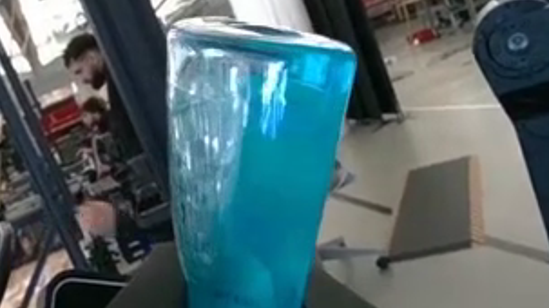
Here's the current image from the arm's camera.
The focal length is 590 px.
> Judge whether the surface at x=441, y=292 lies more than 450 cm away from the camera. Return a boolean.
false
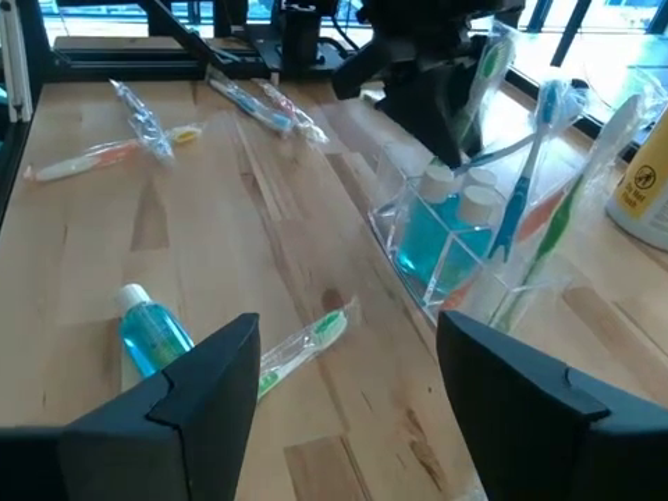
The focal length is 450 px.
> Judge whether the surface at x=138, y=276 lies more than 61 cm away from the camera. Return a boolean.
false
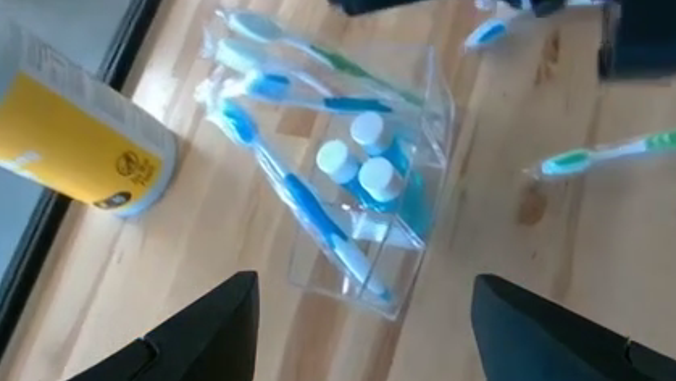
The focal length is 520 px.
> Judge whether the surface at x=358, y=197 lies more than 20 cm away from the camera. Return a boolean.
true
